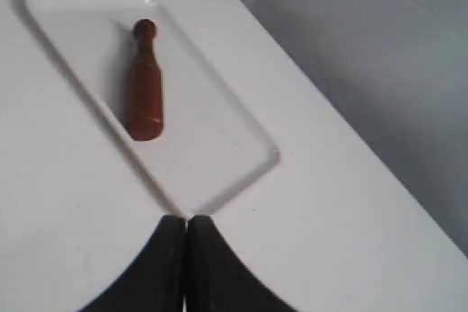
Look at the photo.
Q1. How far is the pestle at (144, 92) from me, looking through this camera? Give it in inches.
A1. 14.4 inches

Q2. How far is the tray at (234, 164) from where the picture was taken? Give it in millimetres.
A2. 433 millimetres

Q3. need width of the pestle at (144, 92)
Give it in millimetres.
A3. 31 millimetres

